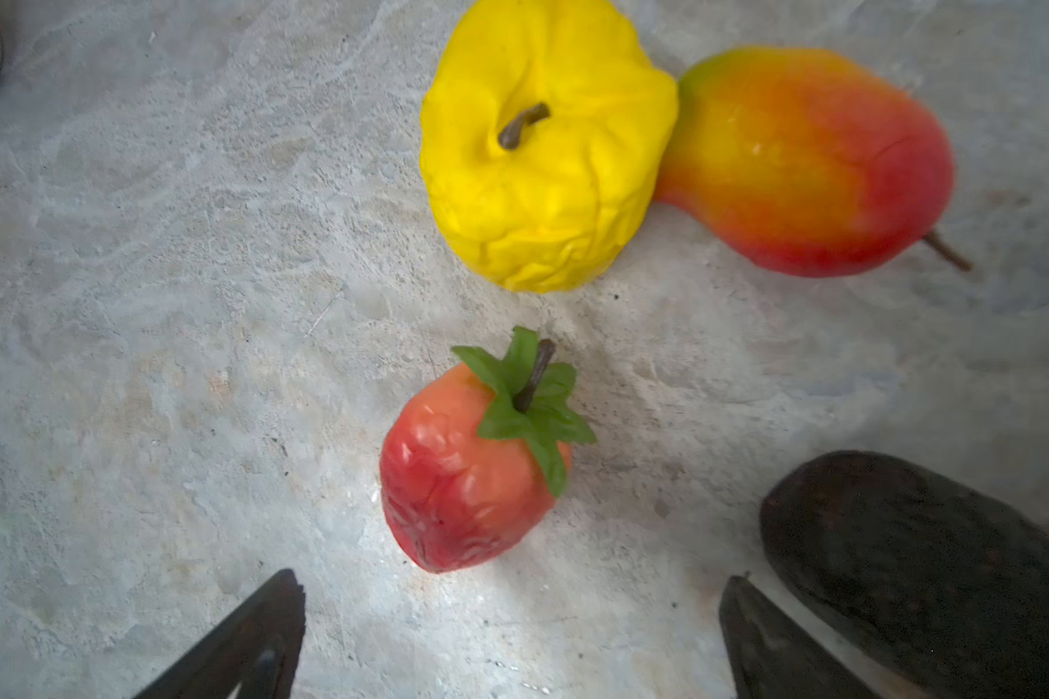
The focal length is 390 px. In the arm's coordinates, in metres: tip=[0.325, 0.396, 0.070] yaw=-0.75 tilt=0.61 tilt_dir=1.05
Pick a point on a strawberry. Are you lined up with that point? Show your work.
Strawberry: pixel (463, 479)
Going straight down, the gripper lands at: (547, 529)
Gap right in the picture ≈ -0.017 m
Gap up in the picture ≈ 0.023 m
Picture right, in the arm's axes = (cos(yaw), sin(yaw)) = (cos(-0.75), sin(-0.75)) = (0.732, -0.682)
Picture up, in the arm's axes = (-sin(yaw), cos(yaw)) = (0.682, 0.732)
Move = gap right · picture right + gap up · picture up = -0.017 · (0.732, -0.682) + 0.023 · (0.682, 0.732) = (0.003, 0.028) m
New position = tip + move = (0.325, 0.396) + (0.003, 0.028) = (0.328, 0.424) m
Distance to move = √(0.003² + 0.028²) = 0.028 m
Lined up (within 0.02 m)? 0.028 ≥ 0.02, so no
